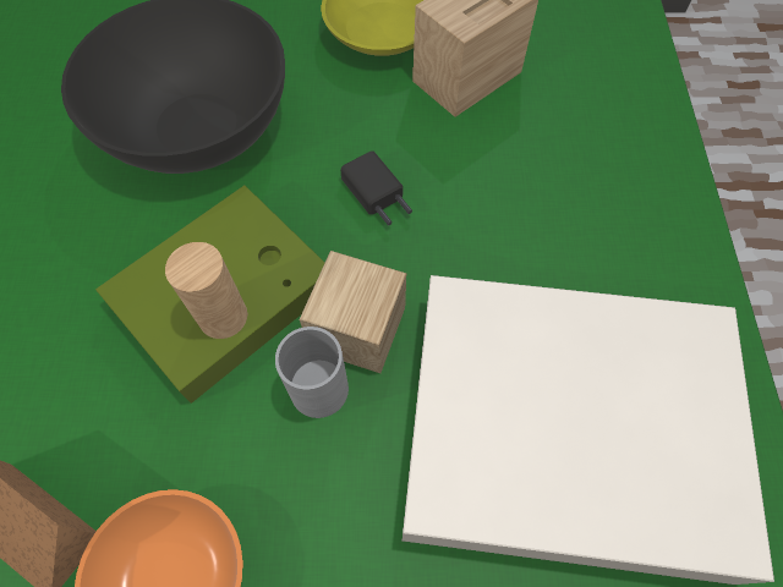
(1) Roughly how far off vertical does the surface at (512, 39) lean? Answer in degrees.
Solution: 0
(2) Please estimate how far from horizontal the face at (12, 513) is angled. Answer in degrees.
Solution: 53
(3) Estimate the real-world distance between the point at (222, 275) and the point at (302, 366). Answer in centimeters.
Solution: 9.6
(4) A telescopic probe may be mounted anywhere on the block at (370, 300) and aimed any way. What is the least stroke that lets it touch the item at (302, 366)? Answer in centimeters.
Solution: 0.4
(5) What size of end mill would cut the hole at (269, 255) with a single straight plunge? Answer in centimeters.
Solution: 1.7
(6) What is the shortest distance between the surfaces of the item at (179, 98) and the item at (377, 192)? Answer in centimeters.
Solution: 6.5
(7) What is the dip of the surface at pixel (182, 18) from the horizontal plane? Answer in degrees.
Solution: 71
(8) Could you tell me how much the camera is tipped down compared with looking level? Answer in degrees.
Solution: 63
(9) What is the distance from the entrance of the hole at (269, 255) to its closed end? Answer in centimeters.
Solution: 0.7
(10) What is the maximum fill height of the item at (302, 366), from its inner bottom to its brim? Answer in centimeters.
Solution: 5.3
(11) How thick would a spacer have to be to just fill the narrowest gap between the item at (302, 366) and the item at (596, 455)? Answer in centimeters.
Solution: 4.8
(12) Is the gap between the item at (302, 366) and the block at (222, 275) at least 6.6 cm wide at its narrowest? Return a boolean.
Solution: false
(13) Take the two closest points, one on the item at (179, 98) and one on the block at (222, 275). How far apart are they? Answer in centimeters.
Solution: 2.3
